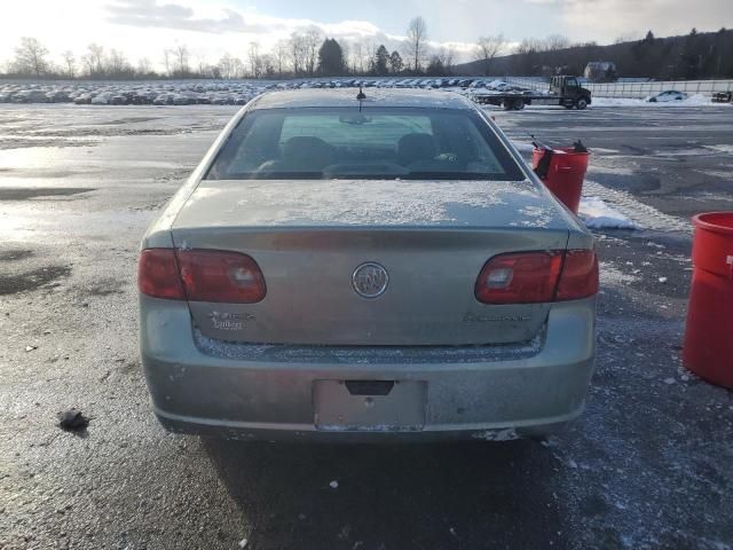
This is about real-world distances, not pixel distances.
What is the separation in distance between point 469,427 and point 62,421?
2.16 m

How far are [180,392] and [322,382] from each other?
546mm

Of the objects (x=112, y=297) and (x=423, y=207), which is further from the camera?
(x=112, y=297)

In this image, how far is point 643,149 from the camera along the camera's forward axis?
15688 mm

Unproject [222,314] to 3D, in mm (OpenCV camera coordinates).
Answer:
(-527, 145, 2070)

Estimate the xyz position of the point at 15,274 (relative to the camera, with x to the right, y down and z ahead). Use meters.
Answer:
(-3.32, -0.01, 5.34)

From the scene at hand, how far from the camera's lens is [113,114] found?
31.6 metres

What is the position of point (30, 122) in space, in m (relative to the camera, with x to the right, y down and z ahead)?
(-15.72, -7.15, 26.41)

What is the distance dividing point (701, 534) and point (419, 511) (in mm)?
1102

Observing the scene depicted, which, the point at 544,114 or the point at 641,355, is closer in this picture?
the point at 641,355

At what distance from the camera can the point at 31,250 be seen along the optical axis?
614cm

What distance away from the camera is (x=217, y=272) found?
2.05m

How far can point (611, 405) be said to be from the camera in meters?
3.15

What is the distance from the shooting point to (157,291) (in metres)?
2.13

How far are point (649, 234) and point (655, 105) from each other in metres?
45.2

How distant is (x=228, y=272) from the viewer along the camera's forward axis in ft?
6.70

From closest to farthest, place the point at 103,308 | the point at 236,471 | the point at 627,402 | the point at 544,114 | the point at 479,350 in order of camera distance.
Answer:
1. the point at 479,350
2. the point at 236,471
3. the point at 627,402
4. the point at 103,308
5. the point at 544,114

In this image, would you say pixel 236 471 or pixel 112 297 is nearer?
pixel 236 471

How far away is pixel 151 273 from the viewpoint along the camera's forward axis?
2123 millimetres

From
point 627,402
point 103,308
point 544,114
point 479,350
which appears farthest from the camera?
point 544,114

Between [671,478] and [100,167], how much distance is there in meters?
12.4

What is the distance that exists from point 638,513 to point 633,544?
0.63ft

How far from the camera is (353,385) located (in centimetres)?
204
